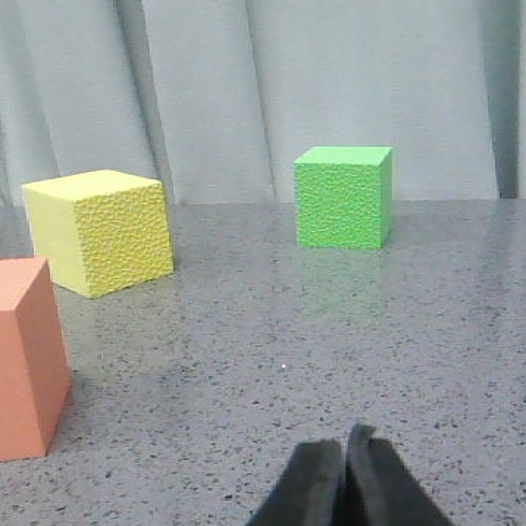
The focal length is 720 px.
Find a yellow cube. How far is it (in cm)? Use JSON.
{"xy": [97, 221], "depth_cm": 42.5}
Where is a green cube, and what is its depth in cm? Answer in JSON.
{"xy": [343, 182], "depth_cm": 49.3}
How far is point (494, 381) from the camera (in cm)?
32.7
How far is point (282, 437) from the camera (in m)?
0.289
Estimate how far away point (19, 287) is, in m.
0.276
